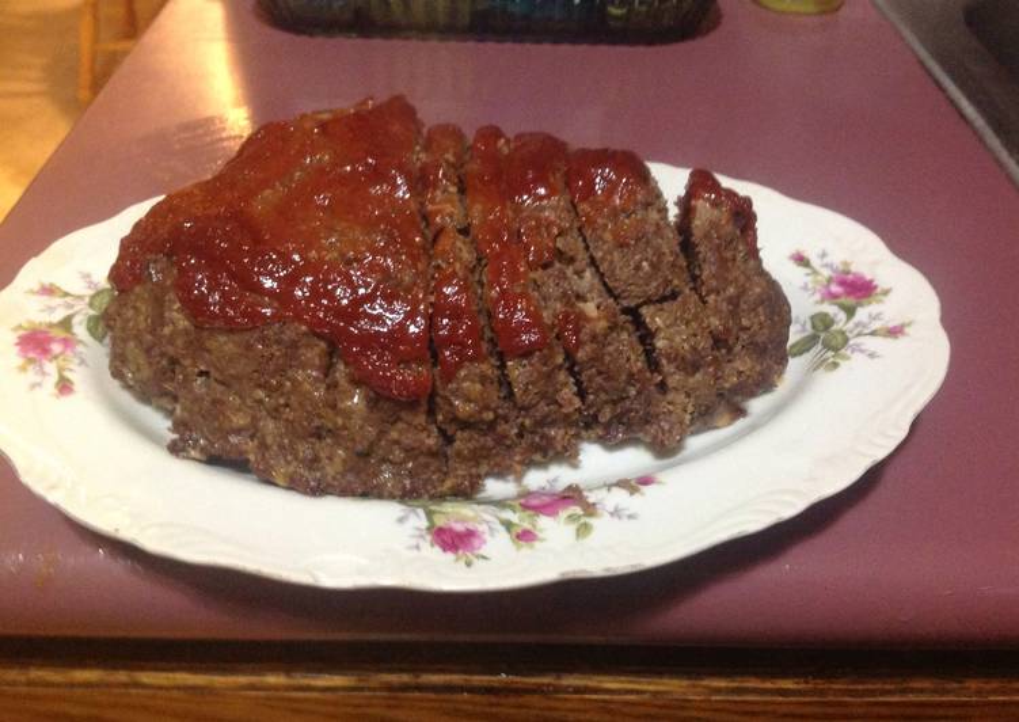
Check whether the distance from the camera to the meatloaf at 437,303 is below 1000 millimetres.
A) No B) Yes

B

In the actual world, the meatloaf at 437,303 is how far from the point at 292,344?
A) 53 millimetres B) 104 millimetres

A

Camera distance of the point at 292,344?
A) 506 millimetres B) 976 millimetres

A

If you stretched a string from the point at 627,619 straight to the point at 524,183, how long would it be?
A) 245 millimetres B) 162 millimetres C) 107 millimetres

B

